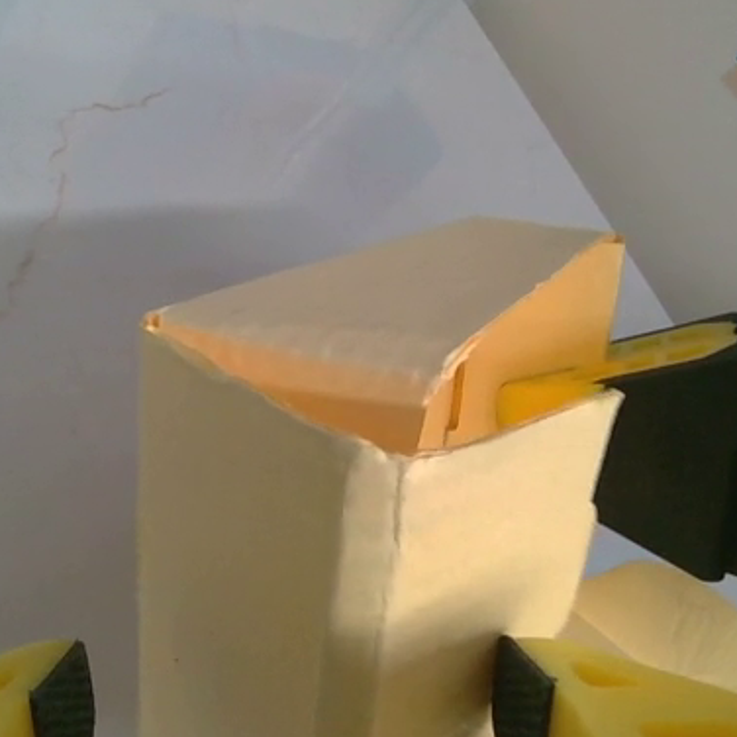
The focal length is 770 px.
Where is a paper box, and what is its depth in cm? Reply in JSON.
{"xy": [347, 530], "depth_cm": 7.4}
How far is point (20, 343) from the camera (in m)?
0.238
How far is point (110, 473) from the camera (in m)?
0.234
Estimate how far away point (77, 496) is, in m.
0.224
